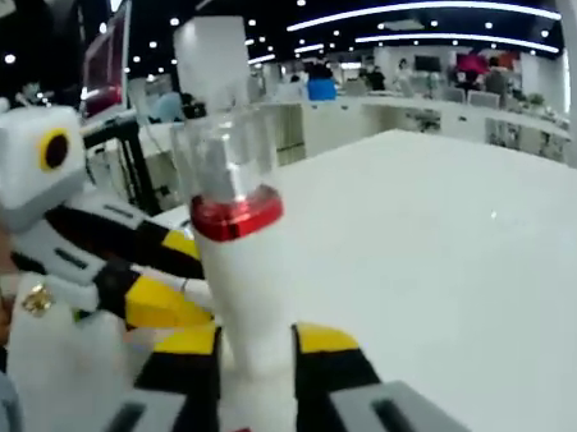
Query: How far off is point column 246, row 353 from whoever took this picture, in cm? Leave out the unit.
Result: 15.5
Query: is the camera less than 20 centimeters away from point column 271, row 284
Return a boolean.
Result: True
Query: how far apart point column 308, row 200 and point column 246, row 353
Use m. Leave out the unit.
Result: 0.310
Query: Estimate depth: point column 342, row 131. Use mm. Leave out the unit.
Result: 2543
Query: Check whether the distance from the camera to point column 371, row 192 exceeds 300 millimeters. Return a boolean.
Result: True
